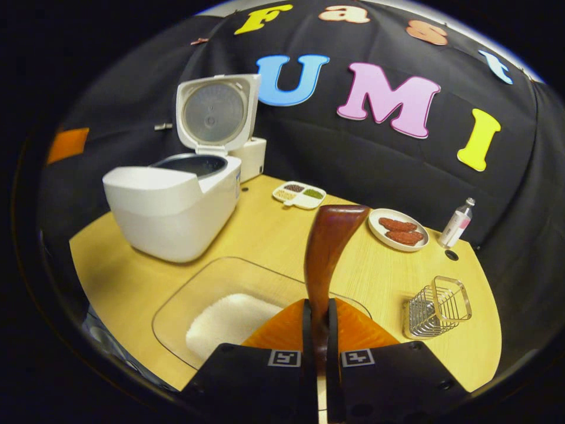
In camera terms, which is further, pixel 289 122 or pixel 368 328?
pixel 289 122

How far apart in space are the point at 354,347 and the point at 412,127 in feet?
2.47

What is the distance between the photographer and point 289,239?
0.44m

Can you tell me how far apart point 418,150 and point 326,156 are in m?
0.36

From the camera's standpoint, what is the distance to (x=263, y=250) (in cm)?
39.9

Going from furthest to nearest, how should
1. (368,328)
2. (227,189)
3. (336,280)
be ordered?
1. (227,189)
2. (336,280)
3. (368,328)

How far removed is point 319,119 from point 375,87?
0.881 ft

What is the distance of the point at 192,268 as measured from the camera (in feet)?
1.05

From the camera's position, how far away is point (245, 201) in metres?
0.59

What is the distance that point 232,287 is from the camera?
0.30 m

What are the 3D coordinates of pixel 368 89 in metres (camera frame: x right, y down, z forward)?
(0.283, -0.525, 0.504)

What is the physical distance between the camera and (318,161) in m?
0.72

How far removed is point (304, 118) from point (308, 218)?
460mm

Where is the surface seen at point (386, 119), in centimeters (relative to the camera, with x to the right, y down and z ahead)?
(36.1, -39.5, 53.6)

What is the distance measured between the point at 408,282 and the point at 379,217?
0.28 m

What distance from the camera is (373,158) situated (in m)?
0.63

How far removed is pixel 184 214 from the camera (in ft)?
0.85

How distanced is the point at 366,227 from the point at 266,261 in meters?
0.31

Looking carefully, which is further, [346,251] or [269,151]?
[269,151]

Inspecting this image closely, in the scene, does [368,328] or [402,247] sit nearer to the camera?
[368,328]

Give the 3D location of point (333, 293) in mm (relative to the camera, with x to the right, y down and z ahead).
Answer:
(84, 163, 295)

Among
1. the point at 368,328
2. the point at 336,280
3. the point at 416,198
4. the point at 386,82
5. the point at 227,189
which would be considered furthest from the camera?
the point at 416,198

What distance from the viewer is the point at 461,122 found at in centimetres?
38.8
